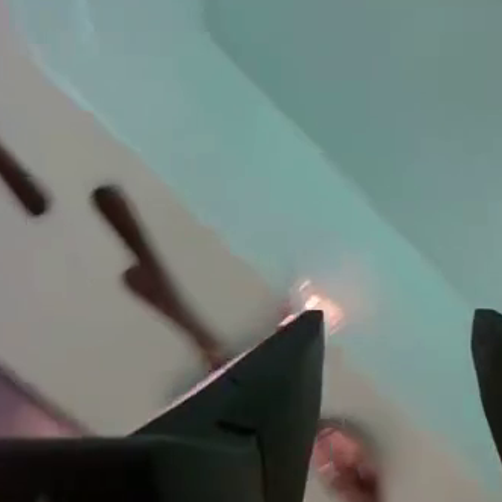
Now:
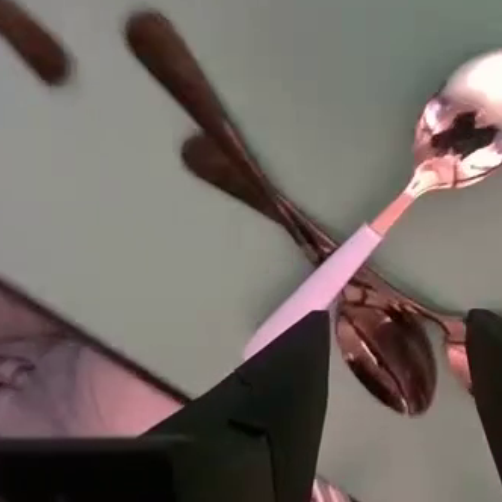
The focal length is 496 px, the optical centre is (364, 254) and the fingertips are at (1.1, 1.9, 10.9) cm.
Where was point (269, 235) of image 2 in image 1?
[178, 340]
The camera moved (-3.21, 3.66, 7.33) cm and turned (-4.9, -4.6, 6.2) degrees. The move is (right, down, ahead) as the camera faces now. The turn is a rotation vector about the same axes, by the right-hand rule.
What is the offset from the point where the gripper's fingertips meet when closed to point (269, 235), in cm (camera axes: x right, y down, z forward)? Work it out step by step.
Match in image 1: (178, 340)
Lens distortion: small
Without the rotation = (178, 340) rotated by (4.9, 4.6, -6.2) degrees = (232, 312)
Shift in y = 312 − 235 = 77 px
Pixels from centre = 312 − 254 = 58 px
Depth = (focal length × move down − pixels from centre × move ahead) ÷ shift = (496 × 3.66 − 58 × 7.33) ÷ 77 = (1815.36 − 425.14) ÷ 77 = 1390.22 ÷ 77 = 18.1 cm
Right of the camera = (x − centre x) × depth ÷ focal length = (269 − 364) × 18.1 ÷ 496 = -3.5 cm
Down from the camera = (y − centre y) × depth ÷ focal length = (235 − 254) × 18.1 ÷ 496 = -0.7 cm
Offset = (right, down, depth) − fingertips = (-3.5, -0.7, 18.1) − (1.1, 1.9, 10.9) = (-4.6, -2.6, 7.2) cm
Is that point where the fingertips would close? no
